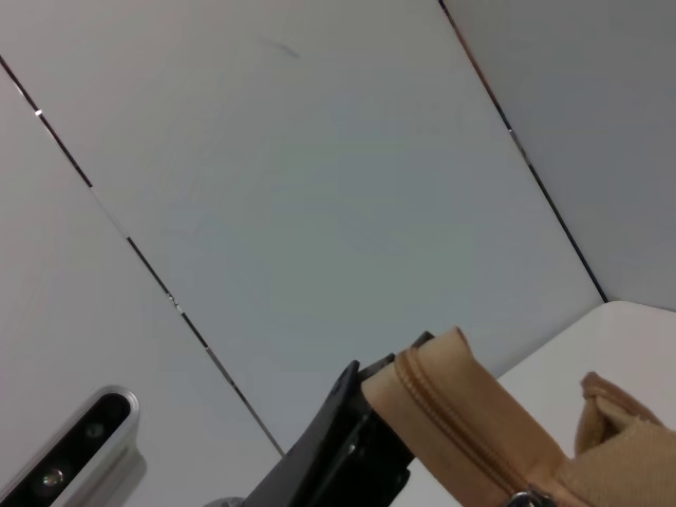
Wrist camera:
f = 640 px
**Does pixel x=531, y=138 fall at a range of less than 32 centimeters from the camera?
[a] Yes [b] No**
b

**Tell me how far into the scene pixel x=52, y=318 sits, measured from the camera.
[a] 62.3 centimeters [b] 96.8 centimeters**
a

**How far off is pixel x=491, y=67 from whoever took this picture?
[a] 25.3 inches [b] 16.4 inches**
a

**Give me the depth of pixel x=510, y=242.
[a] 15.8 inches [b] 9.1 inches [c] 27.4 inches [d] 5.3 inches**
c

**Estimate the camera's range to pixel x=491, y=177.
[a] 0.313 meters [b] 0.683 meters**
b

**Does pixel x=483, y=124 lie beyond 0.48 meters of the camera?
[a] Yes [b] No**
a

